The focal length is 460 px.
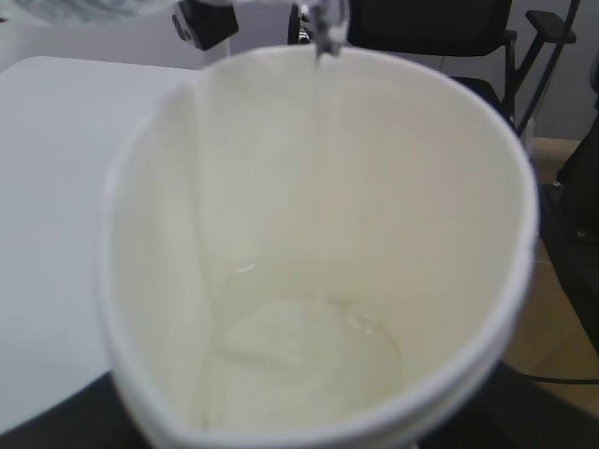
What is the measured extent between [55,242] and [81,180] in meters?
0.09

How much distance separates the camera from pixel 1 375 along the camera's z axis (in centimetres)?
29.4

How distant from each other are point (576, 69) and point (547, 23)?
577mm

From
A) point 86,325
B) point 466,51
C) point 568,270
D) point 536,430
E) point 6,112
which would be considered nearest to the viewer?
point 536,430

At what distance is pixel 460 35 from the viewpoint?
1.43 metres

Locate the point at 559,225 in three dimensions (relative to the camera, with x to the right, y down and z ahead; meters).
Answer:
(0.234, 0.015, 0.419)

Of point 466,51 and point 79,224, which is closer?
point 79,224

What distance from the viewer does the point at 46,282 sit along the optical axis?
0.35m

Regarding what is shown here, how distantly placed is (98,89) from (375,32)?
3.431ft

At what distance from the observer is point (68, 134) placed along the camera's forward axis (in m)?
0.53

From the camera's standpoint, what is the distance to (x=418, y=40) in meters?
1.46

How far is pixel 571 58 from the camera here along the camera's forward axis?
1.69 meters

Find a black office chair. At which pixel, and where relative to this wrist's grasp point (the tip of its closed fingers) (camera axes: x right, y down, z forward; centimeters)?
(441, 28), offset (43.4, -58.8, 130.8)

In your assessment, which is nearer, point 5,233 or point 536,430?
point 536,430

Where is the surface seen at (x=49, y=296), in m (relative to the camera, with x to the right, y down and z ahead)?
(-0.186, 0.065, 0.345)

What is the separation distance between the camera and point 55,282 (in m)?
0.35

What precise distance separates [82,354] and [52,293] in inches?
2.60

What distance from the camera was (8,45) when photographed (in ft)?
2.27
